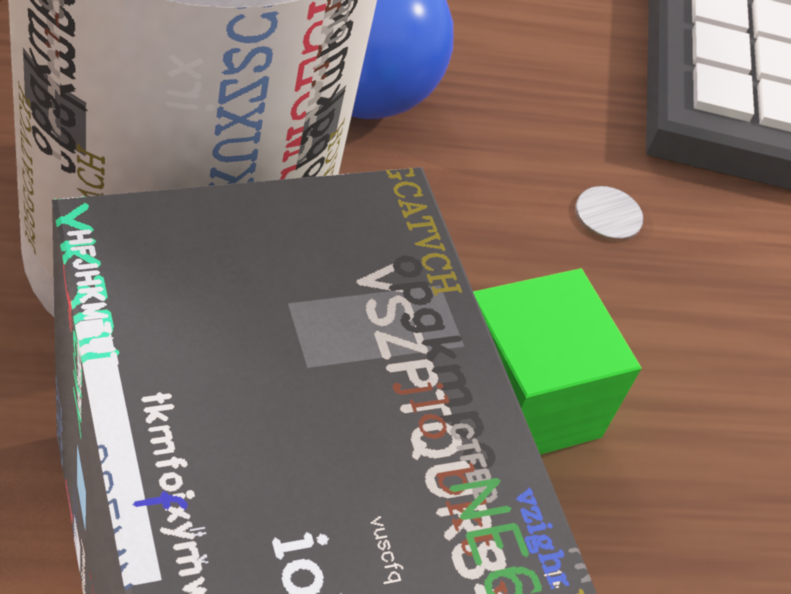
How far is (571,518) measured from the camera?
0.287 m

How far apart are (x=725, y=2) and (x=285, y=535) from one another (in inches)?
10.32

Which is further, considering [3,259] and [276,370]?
[3,259]

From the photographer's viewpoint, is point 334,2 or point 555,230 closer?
point 334,2

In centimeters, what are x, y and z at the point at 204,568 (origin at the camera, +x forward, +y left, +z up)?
(18.2, 2.7, -3.8)

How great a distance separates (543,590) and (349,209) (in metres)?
0.076

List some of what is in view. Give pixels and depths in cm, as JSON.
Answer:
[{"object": "cube", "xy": [560, 356], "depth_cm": 27.8}]

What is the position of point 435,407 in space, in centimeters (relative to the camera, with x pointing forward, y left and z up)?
(20.6, -0.6, -1.7)

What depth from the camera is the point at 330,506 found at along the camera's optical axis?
0.192m

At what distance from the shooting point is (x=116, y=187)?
25.0 centimetres

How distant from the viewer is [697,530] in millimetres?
291

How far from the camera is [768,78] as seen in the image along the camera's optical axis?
373 mm

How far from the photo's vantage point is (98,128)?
0.240m

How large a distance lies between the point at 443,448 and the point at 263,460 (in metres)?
0.028

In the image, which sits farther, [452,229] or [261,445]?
[452,229]

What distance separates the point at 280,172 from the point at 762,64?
0.590 feet

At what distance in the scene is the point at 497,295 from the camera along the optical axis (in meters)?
0.285

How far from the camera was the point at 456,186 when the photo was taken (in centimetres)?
34.4
